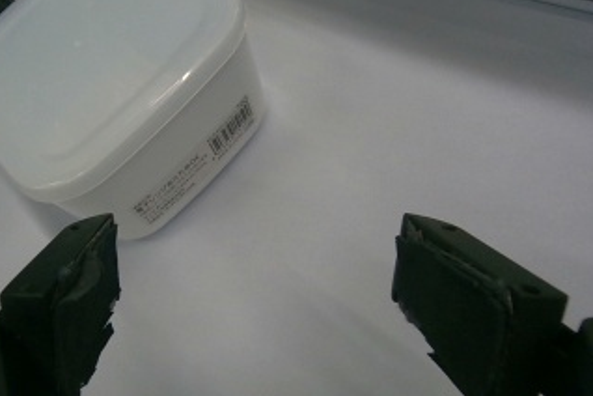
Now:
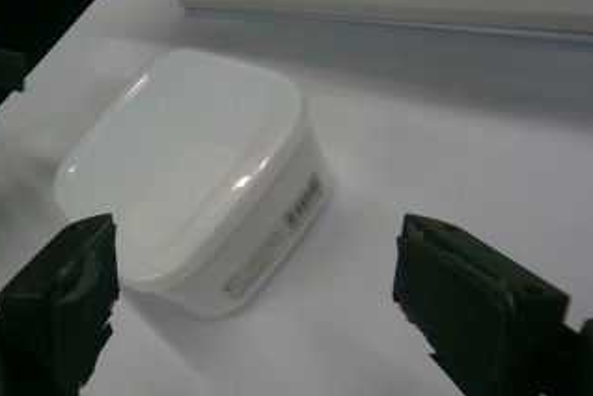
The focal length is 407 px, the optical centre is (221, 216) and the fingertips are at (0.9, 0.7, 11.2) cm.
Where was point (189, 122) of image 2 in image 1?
[110, 20]
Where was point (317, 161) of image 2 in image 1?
[251, 84]
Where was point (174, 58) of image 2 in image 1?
out of view
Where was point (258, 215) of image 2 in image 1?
[177, 132]
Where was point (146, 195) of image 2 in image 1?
[56, 96]
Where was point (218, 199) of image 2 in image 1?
[133, 109]
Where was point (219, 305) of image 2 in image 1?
[130, 227]
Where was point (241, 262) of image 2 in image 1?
[157, 183]
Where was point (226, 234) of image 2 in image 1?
[140, 148]
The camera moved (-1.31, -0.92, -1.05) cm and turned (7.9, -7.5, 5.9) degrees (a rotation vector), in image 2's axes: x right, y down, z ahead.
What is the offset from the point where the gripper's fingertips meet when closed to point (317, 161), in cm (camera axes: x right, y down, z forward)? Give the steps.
Same point in image 1: (251, 84)
Lens distortion: small
Without the rotation = (251, 84) rotated by (-7.9, 7.5, -5.9) degrees = (293, 137)
Disparity in x = 293 - 317 = -24 px
Pixels from centre = 293 - 221 = 72 px
Depth = (focal length * move right - pixels from centre * move ahead) / disparity = (407 * (-1.31) - 72 * (-1.05)) / (-24) = (-533.17 - (-75.6)) / (-24) = -457.57 / (-24) = 19.1 cm
Right of the camera = (x - centre x) * depth / focal length = (317 - 221) * 19.1 / 407 = 4.5 cm
Down from the camera = (y - centre y) * depth / focal length = (161 - 216) * 19.1 / 407 = -2.6 cm
Offset = (right, down, depth) - fingertips = (4.5, -2.6, 19.1) - (0.9, 0.7, 11.2) = (3.6, -3.3, 7.9) cm
Would the fingertips close on that exact spot? no
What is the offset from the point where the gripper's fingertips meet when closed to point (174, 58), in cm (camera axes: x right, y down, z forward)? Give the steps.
Same point in image 1: out of view, so can't triangulate
Estimated depth ~ 22.4 cm
Right of the camera = (x - centre x) * depth / focal length = (174 - 221) * 22.4 / 407 = -2.6 cm
Down from the camera = (y - centre y) * depth / focal length = (58 - 216) * 22.4 / 407 = -8.7 cm
Offset = (right, down, depth) - fingertips = (-2.6, -8.7, 22.4) - (0.9, 0.7, 11.2) = (-3.5, -9.4, 11.2) cm
Would the fingertips close on that exact spot? no
